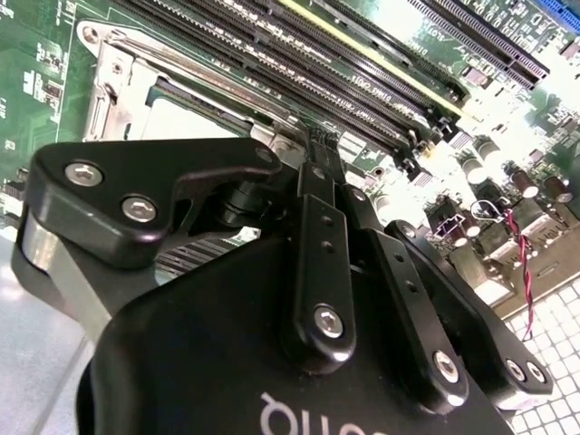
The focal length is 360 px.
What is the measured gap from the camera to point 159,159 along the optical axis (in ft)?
0.29

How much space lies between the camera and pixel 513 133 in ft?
0.49

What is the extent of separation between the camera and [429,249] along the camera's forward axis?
0.405 ft

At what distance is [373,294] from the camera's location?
0.09 metres

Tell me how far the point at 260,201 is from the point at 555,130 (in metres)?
0.13

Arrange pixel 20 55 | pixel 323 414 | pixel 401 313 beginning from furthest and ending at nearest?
pixel 20 55 → pixel 401 313 → pixel 323 414

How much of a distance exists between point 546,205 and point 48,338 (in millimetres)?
241

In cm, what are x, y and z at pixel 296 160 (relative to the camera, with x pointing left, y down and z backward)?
(-0.4, -2.2, -14.4)

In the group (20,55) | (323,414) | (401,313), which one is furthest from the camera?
(20,55)

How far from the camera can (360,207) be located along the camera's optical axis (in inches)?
4.86

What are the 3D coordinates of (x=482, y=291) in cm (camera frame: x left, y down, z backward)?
(-9.3, 3.6, -17.1)

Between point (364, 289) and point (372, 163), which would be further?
point (372, 163)

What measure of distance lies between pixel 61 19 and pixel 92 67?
0.02 m

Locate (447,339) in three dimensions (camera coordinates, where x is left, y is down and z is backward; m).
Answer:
(-0.036, 0.028, -0.081)

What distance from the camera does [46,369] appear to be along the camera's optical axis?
0.523 feet

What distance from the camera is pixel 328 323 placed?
0.222 ft

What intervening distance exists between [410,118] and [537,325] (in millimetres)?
108

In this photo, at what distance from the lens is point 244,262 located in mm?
81

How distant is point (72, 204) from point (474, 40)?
12.8 centimetres

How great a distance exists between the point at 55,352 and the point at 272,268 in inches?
5.59

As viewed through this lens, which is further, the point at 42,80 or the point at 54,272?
the point at 42,80

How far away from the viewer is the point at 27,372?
0.15 meters
